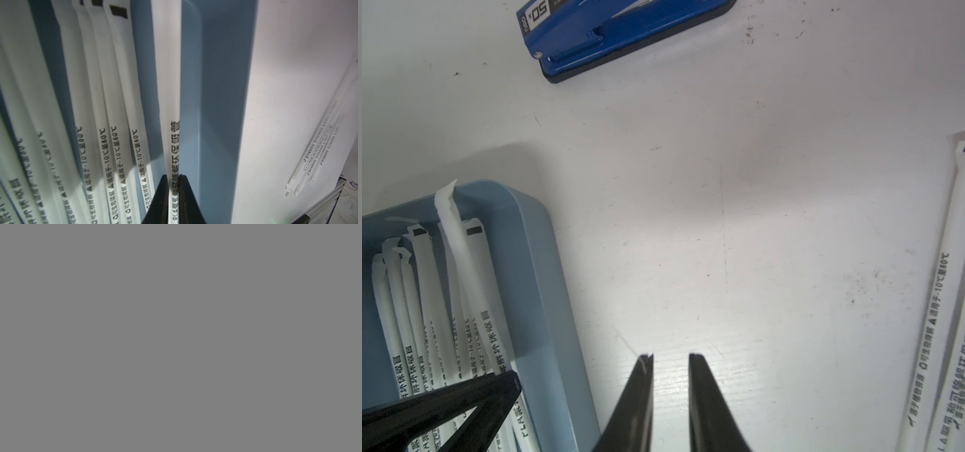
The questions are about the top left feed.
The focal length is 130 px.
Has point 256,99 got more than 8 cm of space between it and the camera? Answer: yes
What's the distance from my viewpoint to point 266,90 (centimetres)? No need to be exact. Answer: 14 cm.
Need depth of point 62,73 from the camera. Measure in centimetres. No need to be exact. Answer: Roughly 7 cm.
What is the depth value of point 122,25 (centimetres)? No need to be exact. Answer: Around 7 cm.
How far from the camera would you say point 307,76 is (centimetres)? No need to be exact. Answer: Roughly 16 cm from the viewpoint.
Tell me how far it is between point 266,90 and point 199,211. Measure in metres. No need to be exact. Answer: Approximately 0.14 m.
